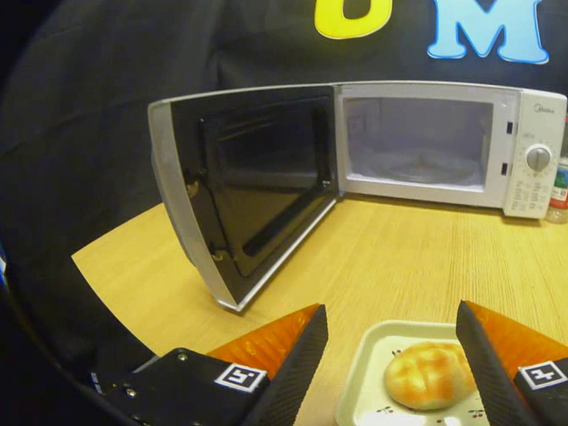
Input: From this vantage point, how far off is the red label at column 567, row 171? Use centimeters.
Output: 25.4 cm.
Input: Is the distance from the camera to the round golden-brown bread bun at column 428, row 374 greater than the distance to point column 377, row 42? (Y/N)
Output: N.
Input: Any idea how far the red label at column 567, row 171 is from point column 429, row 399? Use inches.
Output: 16.8 in.
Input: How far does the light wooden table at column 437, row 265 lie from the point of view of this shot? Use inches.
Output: 11.6 in.
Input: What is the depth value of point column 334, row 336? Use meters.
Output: 0.238 m.
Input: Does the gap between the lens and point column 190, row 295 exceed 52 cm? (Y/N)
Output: N.
